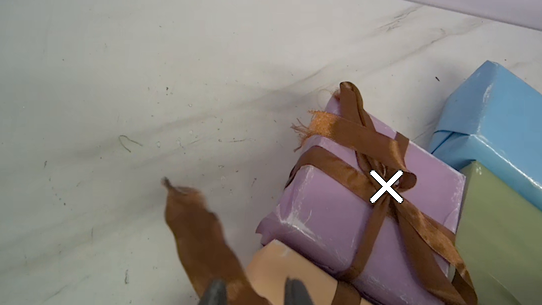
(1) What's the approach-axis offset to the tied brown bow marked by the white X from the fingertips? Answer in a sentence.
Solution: Only counting the approach direction, the tied brown bow marked by the white X is forward of the fingertip plane by 15.6 cm.
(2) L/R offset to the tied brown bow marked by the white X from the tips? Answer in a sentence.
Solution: The arm's lateral step to align the jaws with the tied brown bow marked by the white X is 10.2 cm right.
